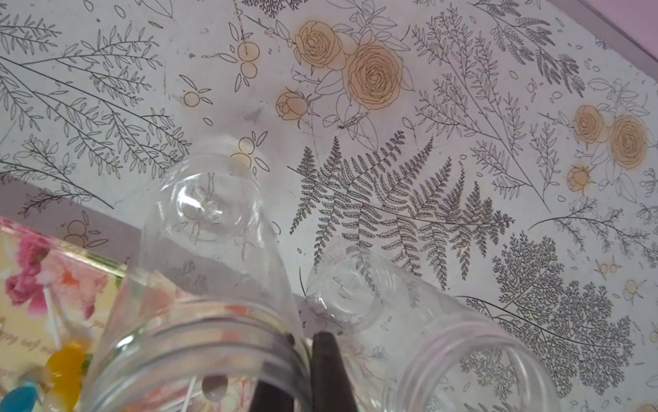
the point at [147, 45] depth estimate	7.0 inches.
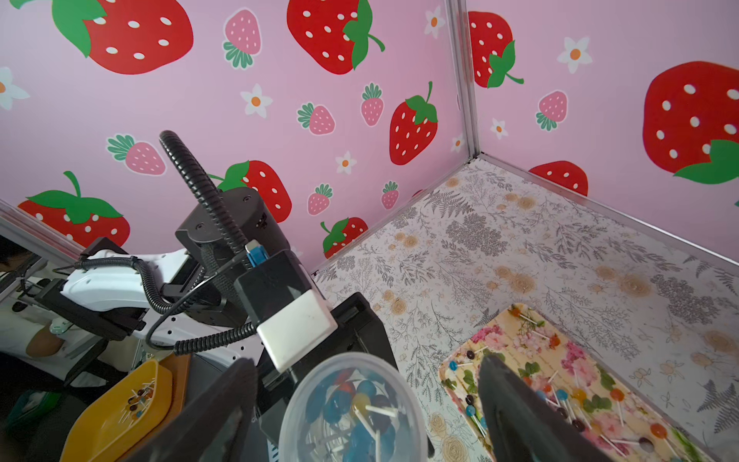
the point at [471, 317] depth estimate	21.0 inches.
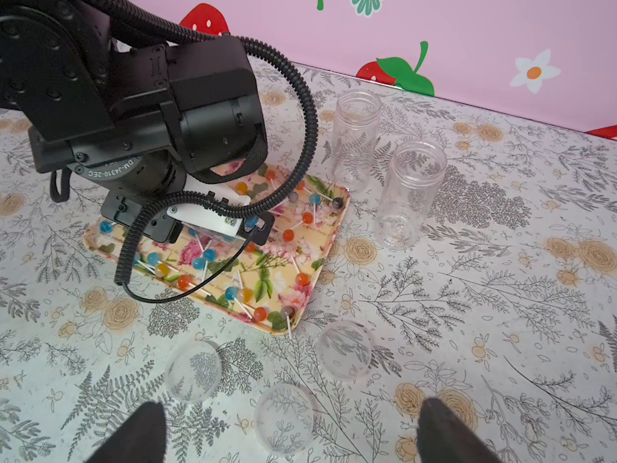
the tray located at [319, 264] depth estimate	15.7 inches.
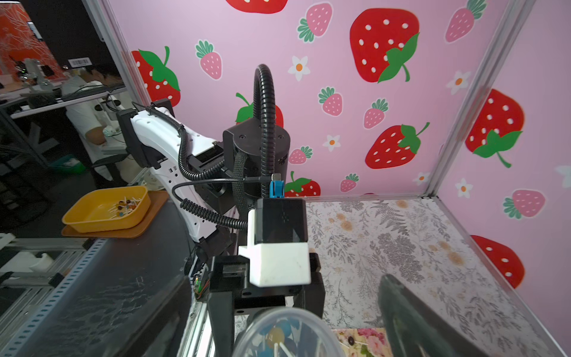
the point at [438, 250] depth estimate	23.6 inches.
